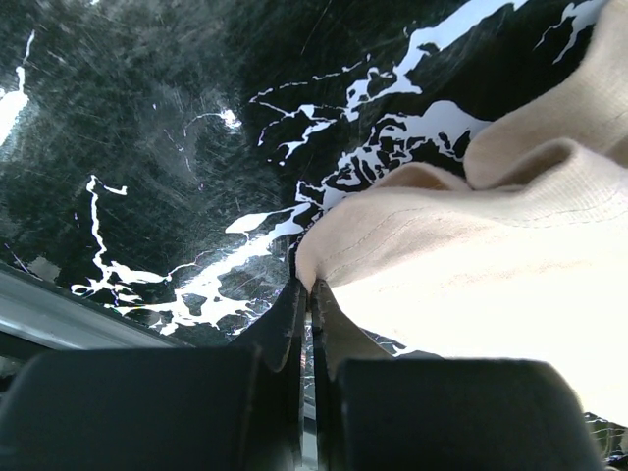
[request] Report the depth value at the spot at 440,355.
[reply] 19.5 centimetres
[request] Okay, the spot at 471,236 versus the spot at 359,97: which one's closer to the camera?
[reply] the spot at 359,97
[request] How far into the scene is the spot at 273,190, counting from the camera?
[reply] 11.6 centimetres
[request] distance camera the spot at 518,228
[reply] 12.1 centimetres
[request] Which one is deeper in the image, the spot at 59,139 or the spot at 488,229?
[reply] the spot at 488,229
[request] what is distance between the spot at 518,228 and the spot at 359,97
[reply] 6.8 centimetres
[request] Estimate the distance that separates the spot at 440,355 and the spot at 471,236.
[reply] 9.2 centimetres
